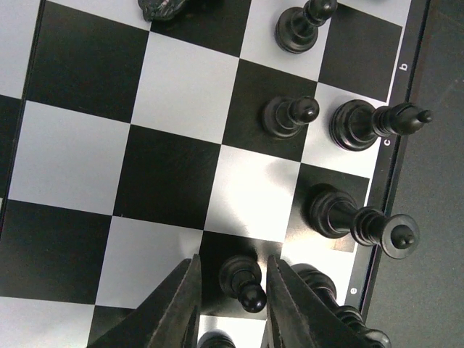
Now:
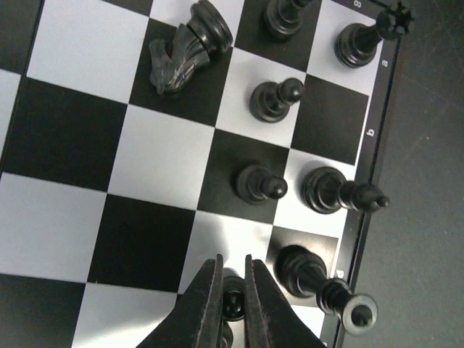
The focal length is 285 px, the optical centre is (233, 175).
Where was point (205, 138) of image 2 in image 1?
[229, 69]
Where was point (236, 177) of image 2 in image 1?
[262, 110]
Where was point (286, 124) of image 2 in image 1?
[313, 55]
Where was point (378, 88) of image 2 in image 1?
[412, 19]
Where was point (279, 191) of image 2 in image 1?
[310, 113]
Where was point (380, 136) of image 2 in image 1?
[413, 71]
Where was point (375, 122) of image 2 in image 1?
[409, 55]
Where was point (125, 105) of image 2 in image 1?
[147, 32]
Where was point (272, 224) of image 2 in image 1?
[299, 161]
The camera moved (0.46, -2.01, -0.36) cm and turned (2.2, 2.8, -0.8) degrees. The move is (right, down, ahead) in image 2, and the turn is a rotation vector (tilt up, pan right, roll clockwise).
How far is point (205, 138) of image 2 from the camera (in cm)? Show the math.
In image 1: (229, 69)
Lens distortion: small
Without the rotation = (229, 69) rotated by (-2.2, -2.8, 0.8) degrees = (217, 81)
Shift in y = 81 - 138 = -57 px
Pixels from centre = 81 - 175 = -94 px
Depth = (focal length * move down - pixels from centre * move ahead) / shift = (285 * (-2.01) - (-94) * (-0.36)) / (-57) = (-572.85 - 33.84) / (-57) = -606.69 / (-57) = 10.6 cm
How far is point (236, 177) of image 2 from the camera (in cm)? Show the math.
In image 1: (262, 110)
Lens distortion: small
Without the rotation = (262, 110) rotated by (-2.2, -2.8, 0.8) degrees = (249, 122)
Shift in y = 122 - 177 = -55 px
Pixels from centre = 122 - 175 = -53 px
Depth = (focal length * move down - pixels from centre * move ahead) / shift = (285 * (-2.01) - (-53) * (-0.36)) / (-55) = (-572.85 - 19.08) / (-55) = -591.93 / (-55) = 10.8 cm
